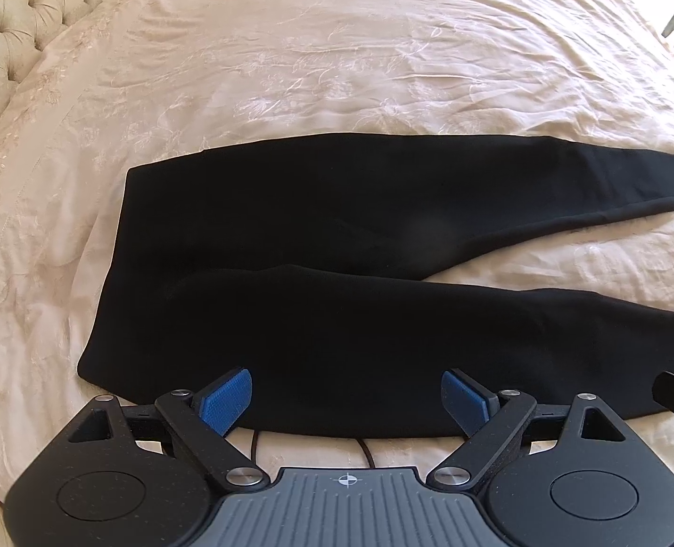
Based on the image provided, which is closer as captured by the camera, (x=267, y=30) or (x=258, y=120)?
(x=258, y=120)

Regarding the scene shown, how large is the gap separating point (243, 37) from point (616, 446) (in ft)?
2.37

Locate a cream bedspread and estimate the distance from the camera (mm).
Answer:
[302, 63], 468 mm

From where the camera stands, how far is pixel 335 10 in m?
0.54

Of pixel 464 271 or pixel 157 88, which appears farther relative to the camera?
pixel 157 88

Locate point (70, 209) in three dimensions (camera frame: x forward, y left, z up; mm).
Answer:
(413, 402, 103)

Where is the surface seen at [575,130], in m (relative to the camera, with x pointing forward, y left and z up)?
(0.366, -0.319, 0.201)

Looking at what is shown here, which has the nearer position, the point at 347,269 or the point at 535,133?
the point at 347,269

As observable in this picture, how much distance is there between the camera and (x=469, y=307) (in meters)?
0.28

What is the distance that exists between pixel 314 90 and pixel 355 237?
9.71 inches

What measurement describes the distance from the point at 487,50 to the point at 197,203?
49.0cm

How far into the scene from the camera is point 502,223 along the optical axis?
32.4 cm

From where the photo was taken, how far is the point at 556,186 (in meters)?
0.34

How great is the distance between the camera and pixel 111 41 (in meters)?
0.58

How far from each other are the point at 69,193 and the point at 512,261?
2.015 ft

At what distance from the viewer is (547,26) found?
479mm

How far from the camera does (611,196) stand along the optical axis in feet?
1.06

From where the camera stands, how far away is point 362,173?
1.180 ft
